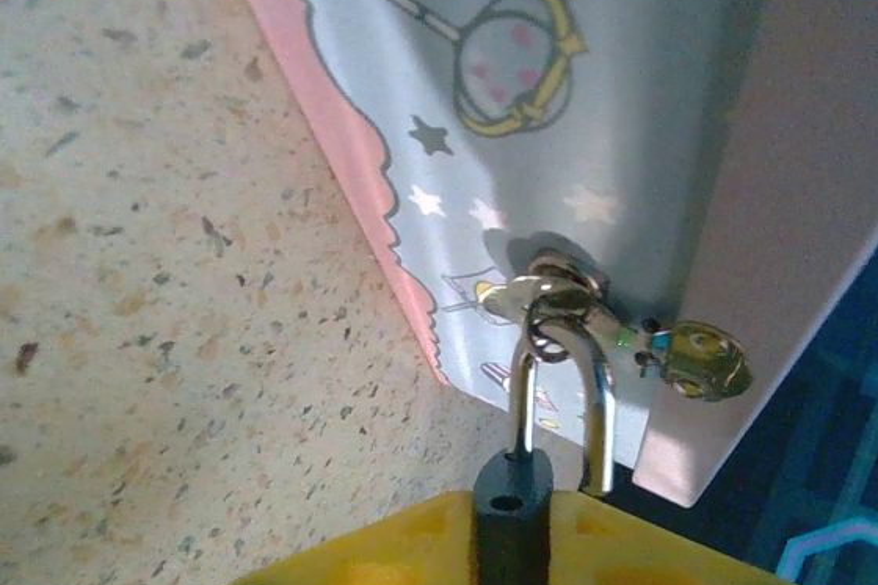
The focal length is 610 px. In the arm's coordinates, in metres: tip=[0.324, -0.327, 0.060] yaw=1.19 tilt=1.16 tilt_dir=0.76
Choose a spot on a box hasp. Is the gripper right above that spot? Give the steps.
Box hasp: pixel (565, 275)
Where the gripper would land: (268, 407)
Gap right in the picture ≈ 0.026 m
Gap up in the picture ≈ 0.030 m
Picture right, in the arm's axes = (cos(yaw), sin(yaw)) = (cos(1.19), sin(1.19)) = (0.372, 0.928)
Picture up, in the arm's axes = (-sin(yaw), cos(yaw)) = (-0.928, 0.372)
Move = gap right × picture right + gap up × picture up = 0.026 × (0.372, 0.928) + 0.030 × (-0.928, 0.372) = (-0.018, 0.035) m
Target = tip + move = (0.324, -0.327) + (-0.018, 0.035) = (0.306, -0.292) m
Distance to move = √((-0.018)² + 0.035²) = 0.039 m
Lined up (within 0.02 m)? 0.039 ≥ 0.02, so no
